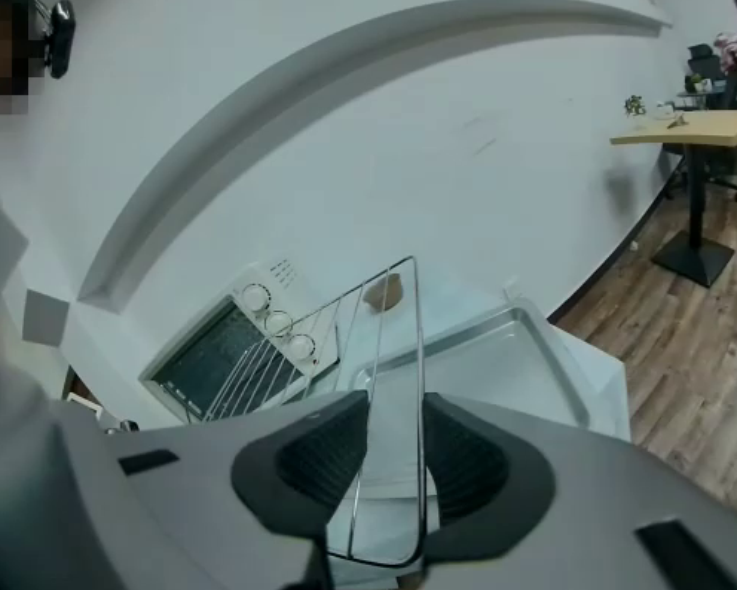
How far does the spot at pixel column 446, row 342 lie from the point of view of this shot? (Unit: cm) Return JSON. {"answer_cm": 30.5}
What depth does the camera see the spot at pixel column 569, row 381 at? (Unit: cm) Return JSON. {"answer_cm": 14.9}
In the actual world, the spot at pixel column 223, row 106 is how far from the spot at pixel column 544, row 134? (Unit: cm) Return JSON. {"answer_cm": 114.8}
Looking at this photo, is the spot at pixel column 223, row 106 farther from the camera than the spot at pixel column 235, row 198? Return JSON. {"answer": false}
what depth is the spot at pixel column 235, row 268 at
(Unit: cm) Return JSON. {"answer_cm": 72.4}
